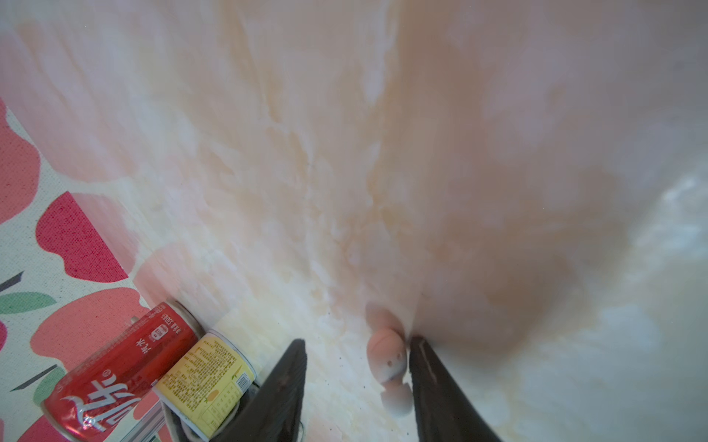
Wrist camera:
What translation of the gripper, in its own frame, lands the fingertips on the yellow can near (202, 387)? 145 mm left / 153 mm down / 76 mm forward
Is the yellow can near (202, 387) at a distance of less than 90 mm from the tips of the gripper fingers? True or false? false
